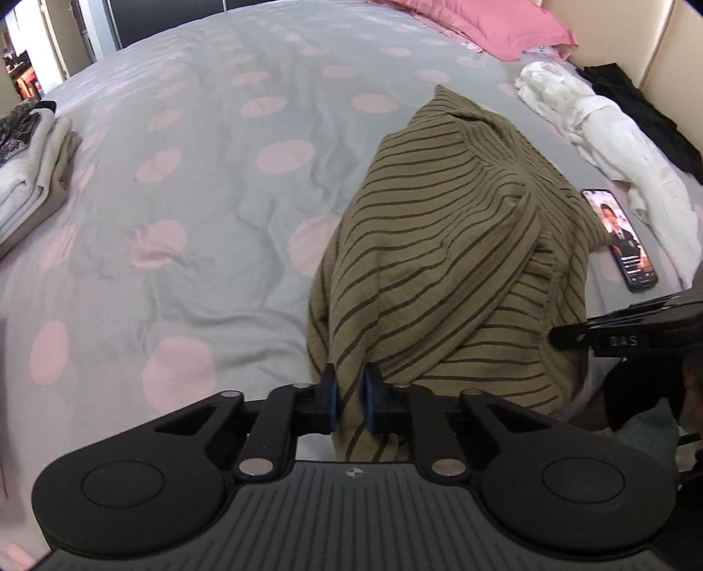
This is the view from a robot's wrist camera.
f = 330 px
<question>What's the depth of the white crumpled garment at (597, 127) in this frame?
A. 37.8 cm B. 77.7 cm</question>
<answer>A. 37.8 cm</answer>
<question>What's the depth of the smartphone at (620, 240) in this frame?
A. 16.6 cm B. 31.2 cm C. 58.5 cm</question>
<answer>B. 31.2 cm</answer>
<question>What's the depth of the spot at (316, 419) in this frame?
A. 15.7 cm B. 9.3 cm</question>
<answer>B. 9.3 cm</answer>
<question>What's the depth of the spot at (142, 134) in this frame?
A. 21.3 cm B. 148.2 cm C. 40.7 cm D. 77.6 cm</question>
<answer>C. 40.7 cm</answer>
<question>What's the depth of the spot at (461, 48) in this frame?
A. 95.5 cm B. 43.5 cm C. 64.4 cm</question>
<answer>C. 64.4 cm</answer>
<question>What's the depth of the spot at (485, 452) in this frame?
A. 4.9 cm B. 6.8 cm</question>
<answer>B. 6.8 cm</answer>
